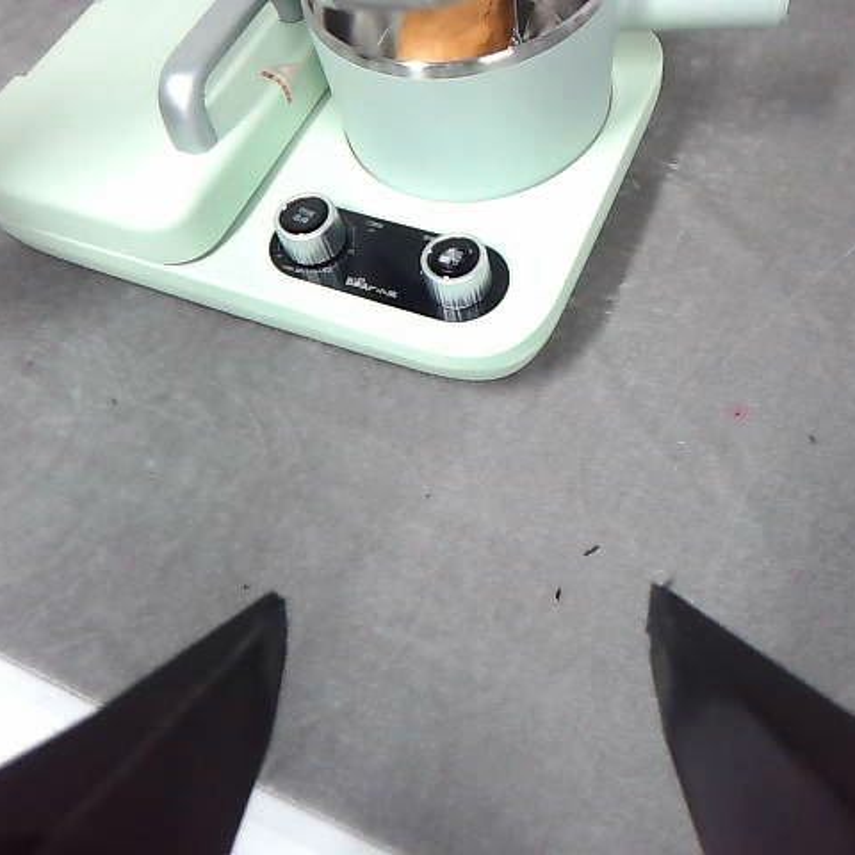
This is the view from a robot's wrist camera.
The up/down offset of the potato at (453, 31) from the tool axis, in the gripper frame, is 0.108m up.
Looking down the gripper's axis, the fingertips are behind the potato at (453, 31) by 0.319m.
